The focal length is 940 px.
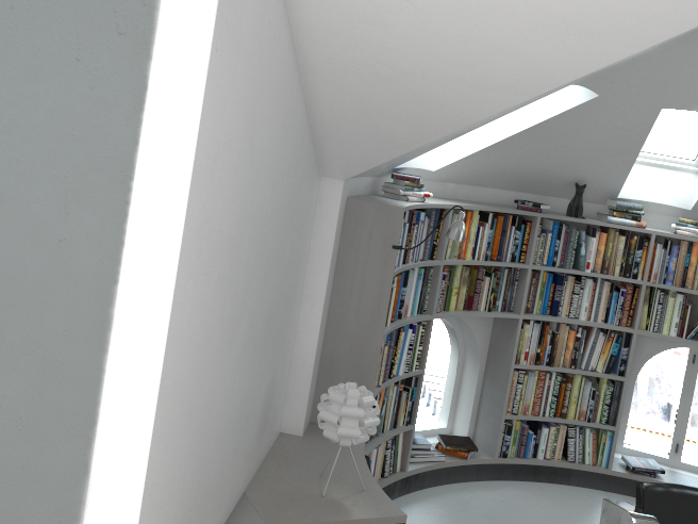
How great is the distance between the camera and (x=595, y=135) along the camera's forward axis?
642cm

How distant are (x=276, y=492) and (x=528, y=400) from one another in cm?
309

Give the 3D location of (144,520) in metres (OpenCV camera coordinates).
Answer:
(-0.60, 0.76, 2.88)

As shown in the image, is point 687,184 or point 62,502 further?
point 687,184

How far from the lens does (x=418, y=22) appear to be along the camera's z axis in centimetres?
343

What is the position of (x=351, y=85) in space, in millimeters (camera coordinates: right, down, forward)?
(11, -765, 4057)

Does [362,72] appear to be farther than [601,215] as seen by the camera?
No

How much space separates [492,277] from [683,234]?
1.53 meters

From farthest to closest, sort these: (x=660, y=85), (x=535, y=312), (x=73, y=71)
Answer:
(x=535, y=312) > (x=660, y=85) > (x=73, y=71)

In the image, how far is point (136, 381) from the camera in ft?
9.08

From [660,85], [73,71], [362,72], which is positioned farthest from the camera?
[660,85]

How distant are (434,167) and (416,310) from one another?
0.99m

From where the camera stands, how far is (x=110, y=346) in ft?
9.06

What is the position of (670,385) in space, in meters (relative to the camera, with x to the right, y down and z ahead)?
(10.69, 4.07, 31.22)

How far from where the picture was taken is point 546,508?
22.4ft

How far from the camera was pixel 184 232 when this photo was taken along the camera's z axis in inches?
107

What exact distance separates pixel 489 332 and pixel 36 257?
16.6 ft

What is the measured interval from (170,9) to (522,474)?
5538 mm

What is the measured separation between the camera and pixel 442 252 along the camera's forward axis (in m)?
6.40

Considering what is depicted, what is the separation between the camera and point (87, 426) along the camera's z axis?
9.19ft

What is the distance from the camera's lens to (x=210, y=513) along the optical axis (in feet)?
12.7

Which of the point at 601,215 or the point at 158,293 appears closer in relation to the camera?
the point at 158,293

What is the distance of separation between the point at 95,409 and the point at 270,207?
1.37 metres
